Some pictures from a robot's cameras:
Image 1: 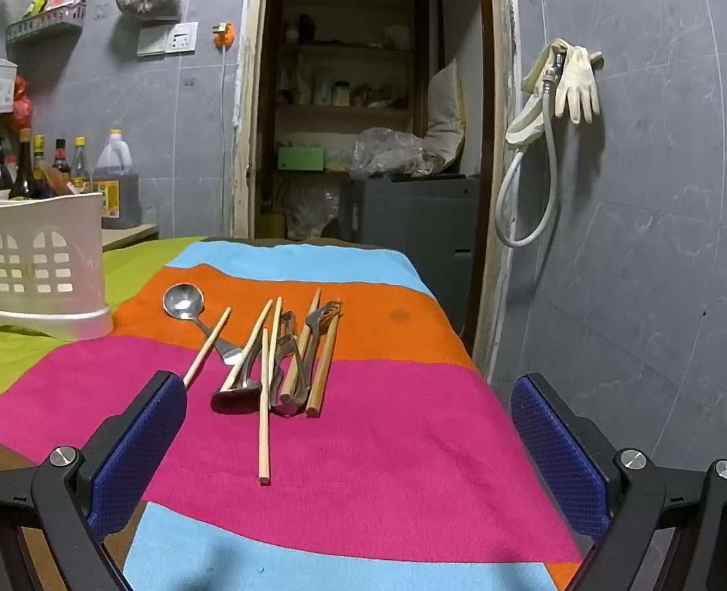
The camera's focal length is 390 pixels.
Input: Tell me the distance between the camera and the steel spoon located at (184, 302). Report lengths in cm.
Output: Maybe 37.1 centimetres.
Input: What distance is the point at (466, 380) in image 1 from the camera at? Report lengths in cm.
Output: Approximately 27.5 centimetres.
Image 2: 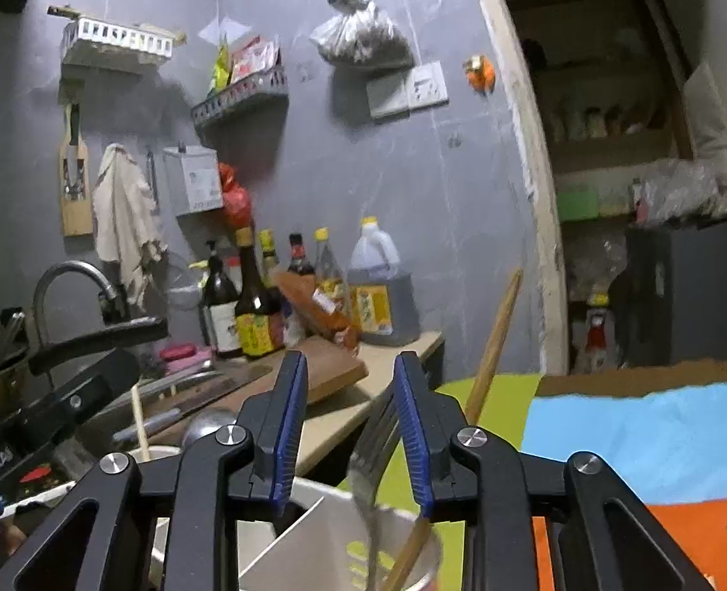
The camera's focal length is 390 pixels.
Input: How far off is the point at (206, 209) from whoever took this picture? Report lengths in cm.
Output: Maybe 84.0 centimetres.
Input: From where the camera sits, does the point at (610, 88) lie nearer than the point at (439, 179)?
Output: No.
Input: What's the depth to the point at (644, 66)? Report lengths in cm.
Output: 131.5 centimetres, roughly.
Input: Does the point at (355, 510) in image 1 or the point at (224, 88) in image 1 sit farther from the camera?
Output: The farther one is the point at (224, 88) in image 1.
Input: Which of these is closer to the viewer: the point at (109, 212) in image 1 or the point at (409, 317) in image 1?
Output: The point at (409, 317) in image 1, by the look of it.
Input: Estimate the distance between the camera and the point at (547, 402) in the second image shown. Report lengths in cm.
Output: I'd estimate 38.2 centimetres.
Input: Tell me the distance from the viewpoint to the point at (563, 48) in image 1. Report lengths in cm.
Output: The camera is 70.6 centimetres from the point at (563, 48) in image 1.
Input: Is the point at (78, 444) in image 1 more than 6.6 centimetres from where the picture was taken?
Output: Yes.
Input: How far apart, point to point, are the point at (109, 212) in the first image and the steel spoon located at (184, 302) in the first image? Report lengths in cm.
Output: Around 63.8 centimetres, point to point.
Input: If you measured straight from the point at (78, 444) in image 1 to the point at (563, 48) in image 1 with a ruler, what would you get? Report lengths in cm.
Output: Estimated: 107.5 centimetres.
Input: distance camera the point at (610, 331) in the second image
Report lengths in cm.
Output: The depth is 147.4 centimetres.
